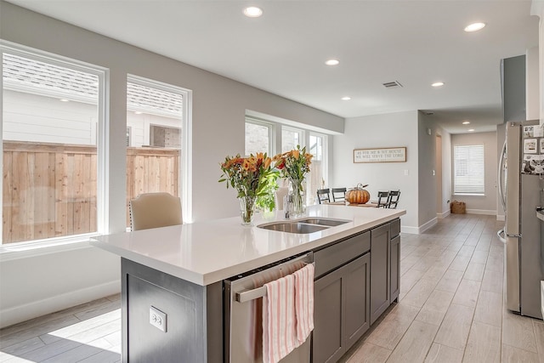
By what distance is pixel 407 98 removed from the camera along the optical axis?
540cm

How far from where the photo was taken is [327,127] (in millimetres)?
6738

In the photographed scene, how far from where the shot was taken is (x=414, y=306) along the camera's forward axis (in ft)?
9.22

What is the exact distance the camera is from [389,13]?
2.55 m

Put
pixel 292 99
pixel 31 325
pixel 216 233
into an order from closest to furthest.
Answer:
pixel 216 233, pixel 31 325, pixel 292 99

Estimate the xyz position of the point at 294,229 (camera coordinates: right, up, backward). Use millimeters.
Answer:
(163, -350, -2244)

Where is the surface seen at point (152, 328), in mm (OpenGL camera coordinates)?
(-515, -635, -1339)

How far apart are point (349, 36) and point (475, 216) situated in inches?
327

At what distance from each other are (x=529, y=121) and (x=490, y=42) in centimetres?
103

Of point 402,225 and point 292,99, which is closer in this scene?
point 292,99

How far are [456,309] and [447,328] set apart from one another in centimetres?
43

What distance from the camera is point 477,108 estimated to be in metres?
6.20

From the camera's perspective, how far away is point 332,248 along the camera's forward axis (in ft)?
5.68

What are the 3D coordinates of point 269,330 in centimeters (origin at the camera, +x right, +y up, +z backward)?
(-1, -59, -124)

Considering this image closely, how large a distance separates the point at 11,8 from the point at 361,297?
136 inches

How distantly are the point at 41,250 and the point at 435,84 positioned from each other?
522 cm

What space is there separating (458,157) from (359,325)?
9772 mm

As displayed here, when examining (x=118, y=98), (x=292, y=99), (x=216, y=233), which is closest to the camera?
(x=216, y=233)

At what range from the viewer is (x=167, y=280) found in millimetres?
1225

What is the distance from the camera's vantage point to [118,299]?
3.00m

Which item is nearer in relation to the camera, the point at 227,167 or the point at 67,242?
the point at 227,167

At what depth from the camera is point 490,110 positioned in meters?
6.36

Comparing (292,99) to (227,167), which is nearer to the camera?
(227,167)
